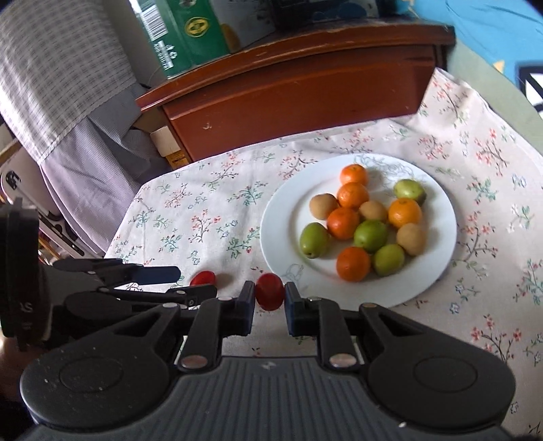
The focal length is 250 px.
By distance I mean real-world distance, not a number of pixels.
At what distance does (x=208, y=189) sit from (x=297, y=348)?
0.270 m

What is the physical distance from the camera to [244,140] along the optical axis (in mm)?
393

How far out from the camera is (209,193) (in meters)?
0.371

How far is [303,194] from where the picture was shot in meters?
0.292

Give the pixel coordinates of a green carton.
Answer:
(183, 34)

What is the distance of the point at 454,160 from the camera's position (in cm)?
25.3

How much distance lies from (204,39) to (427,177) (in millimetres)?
325

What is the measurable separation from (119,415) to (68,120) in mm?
638

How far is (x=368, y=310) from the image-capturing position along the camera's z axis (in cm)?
8.2

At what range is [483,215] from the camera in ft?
0.641

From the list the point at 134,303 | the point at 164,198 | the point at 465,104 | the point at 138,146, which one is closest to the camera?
the point at 134,303

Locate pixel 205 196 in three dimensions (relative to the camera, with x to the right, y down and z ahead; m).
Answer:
(-0.095, -0.049, 0.372)

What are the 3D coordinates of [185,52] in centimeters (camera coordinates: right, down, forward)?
(-11.3, -24.1, 27.2)

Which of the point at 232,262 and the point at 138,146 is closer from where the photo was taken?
the point at 232,262

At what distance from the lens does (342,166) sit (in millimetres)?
298

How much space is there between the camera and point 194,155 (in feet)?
1.388

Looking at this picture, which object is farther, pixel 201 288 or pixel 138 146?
pixel 138 146

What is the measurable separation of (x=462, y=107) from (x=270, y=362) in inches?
14.09
